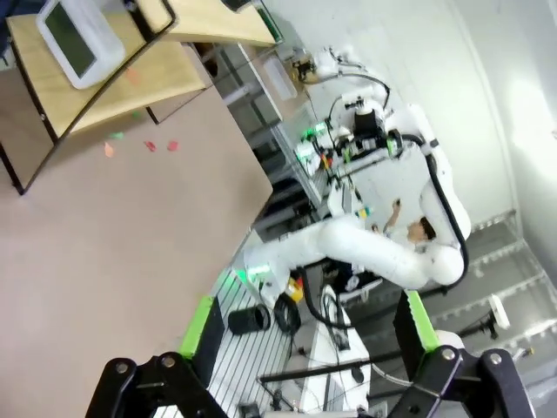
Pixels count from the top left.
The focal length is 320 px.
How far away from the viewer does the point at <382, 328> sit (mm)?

It's roughly 3191 mm from the lens.

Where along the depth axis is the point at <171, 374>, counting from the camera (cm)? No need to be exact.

9 cm, roughly.

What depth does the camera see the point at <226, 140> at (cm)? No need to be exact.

It's 97 cm away.

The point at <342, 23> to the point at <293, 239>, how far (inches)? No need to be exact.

Just about 114 in.

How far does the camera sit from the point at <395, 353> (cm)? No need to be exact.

Somewhere near 61 cm.

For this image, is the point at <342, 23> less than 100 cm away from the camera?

No

